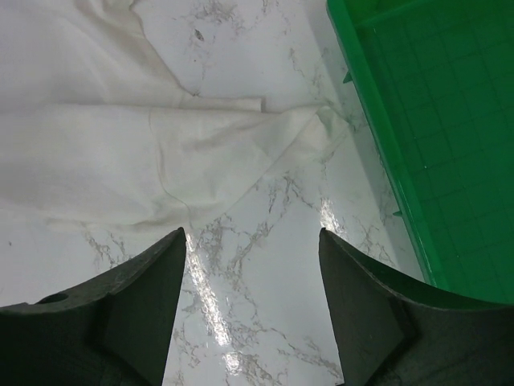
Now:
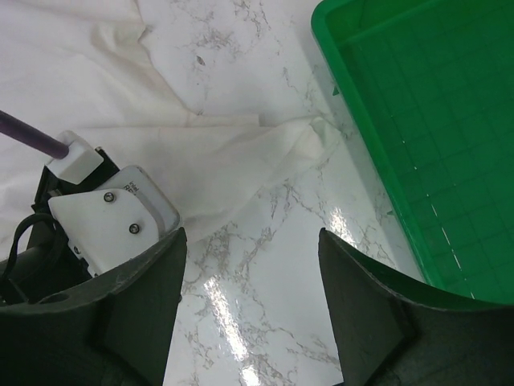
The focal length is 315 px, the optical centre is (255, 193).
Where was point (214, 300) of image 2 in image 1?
[203, 296]
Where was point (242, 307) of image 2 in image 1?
[233, 305]
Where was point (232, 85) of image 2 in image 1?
[233, 65]
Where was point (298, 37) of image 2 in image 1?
[308, 15]
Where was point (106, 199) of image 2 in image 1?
moved
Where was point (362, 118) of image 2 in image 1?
[377, 110]
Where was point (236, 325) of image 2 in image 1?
[226, 323]
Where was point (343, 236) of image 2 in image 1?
[344, 235]
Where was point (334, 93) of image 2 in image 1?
[346, 80]
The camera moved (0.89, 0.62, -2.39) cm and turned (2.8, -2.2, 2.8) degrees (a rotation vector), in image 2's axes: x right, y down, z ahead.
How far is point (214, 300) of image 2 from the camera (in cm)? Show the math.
In image 1: (203, 296)
Lens distortion: small
With the camera's turn undone = (203, 296) rotated by (-2.8, 2.2, -2.8) degrees = (220, 315)
Parallax in y = 315 - 300 = 15 px
Pixels from centre = 315 - 193 = 122 px
Depth = (focal length · move down - pixels from centre · move ahead) / parallax = (315 · 0.62 - 122 · (-2.39)) / 15 = (195.3 - (-291.58)) / 15 = 486.88 / 15 = 32.5 cm
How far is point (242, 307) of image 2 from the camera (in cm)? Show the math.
In image 1: (233, 305)
Lens distortion: small
With the camera's turn undone = (233, 305) rotated by (-2.8, 2.2, -2.8) degrees = (251, 323)
Parallax in y = 323 - 307 = 16 px
Pixels from centre = 323 - 193 = 130 px
Depth = (focal length · move down - pixels from centre · move ahead) / parallax = (315 · 0.62 - 130 · (-2.39)) / 16 = (195.3 - (-310.7)) / 16 = 506 / 16 = 31.6 cm
